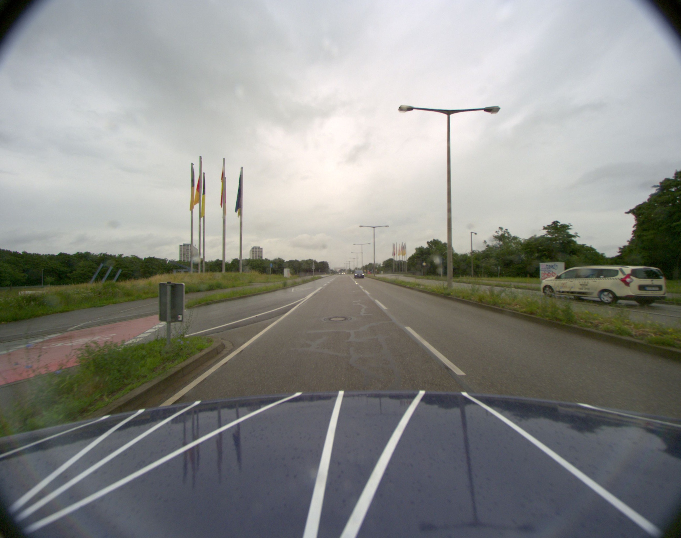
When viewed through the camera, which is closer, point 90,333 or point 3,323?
point 90,333

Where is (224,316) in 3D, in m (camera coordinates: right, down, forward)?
(-4.86, 1.87, 9.91)

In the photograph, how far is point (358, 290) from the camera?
785 inches

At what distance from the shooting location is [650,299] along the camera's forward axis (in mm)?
8698

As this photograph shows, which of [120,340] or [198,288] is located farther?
[198,288]

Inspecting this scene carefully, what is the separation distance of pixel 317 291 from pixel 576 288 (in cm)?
1558

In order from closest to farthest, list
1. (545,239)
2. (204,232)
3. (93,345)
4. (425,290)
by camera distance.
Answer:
(93,345) → (425,290) → (545,239) → (204,232)

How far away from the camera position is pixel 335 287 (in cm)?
2330

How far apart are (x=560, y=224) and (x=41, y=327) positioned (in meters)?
56.0

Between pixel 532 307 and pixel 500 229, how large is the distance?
67.9m

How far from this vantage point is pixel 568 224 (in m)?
38.1

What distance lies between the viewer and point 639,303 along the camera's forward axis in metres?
9.01

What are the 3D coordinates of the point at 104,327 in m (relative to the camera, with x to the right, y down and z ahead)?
(-9.31, 2.19, 9.38)

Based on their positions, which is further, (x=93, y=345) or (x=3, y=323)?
(x=3, y=323)

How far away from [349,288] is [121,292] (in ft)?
58.0

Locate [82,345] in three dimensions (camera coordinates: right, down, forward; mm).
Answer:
(-7133, 2039, 6572)

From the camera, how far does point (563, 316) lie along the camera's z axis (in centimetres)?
575

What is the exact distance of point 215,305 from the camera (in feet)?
48.4

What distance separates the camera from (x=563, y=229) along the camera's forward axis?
3834cm

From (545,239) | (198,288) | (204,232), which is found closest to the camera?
(198,288)

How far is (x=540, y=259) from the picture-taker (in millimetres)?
41964

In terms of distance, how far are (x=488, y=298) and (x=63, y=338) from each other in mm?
15580

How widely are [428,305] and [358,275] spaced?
125 feet
